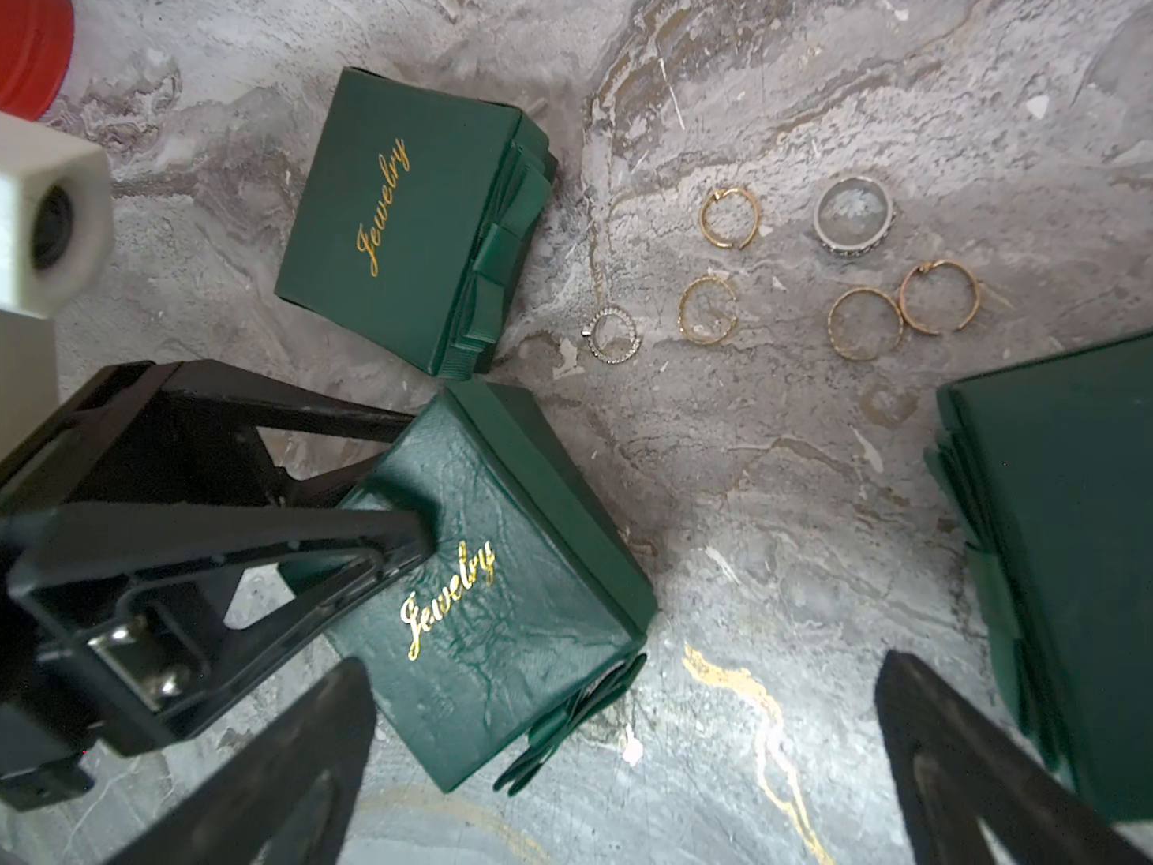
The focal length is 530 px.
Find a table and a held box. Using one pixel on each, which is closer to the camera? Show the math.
Table: at (807, 42), depth ~ 17.1 cm
Held box: at (496, 598), depth ~ 14.8 cm
Depths: 14.8 < 17.1
Closer: held box
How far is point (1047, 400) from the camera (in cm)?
11.1
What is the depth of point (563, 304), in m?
0.20
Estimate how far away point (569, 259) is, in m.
0.20
